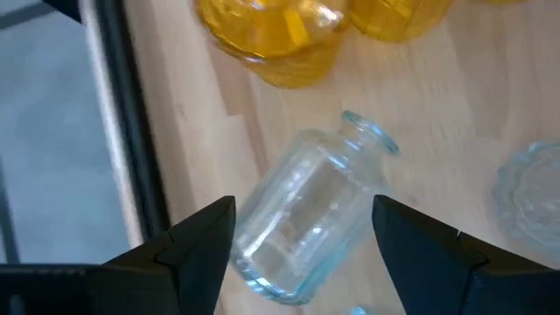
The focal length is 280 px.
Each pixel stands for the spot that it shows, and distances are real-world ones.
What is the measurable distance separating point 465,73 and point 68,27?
1615mm

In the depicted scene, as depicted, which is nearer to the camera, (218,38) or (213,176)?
(218,38)

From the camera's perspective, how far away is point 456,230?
7.6cm

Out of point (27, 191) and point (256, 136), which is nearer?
point (256, 136)

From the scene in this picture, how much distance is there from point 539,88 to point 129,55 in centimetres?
30.6

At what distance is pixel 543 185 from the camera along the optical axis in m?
0.166

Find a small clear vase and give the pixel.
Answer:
(305,210)

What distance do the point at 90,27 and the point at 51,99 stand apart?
1342 mm

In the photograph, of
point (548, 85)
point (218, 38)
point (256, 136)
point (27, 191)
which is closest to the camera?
point (218, 38)

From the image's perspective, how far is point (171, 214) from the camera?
0.247 meters

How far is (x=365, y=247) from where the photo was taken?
18.5 cm

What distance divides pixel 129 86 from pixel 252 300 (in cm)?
21.3

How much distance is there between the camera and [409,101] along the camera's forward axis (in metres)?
0.179

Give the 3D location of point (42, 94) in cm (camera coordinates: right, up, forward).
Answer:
(-108.7, 29.5, 127.3)

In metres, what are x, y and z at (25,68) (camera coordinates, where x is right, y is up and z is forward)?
(-1.177, 0.419, 1.290)

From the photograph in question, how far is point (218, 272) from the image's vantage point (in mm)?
87

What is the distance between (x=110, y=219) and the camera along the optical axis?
120.4cm

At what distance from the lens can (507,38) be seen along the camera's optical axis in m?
0.169
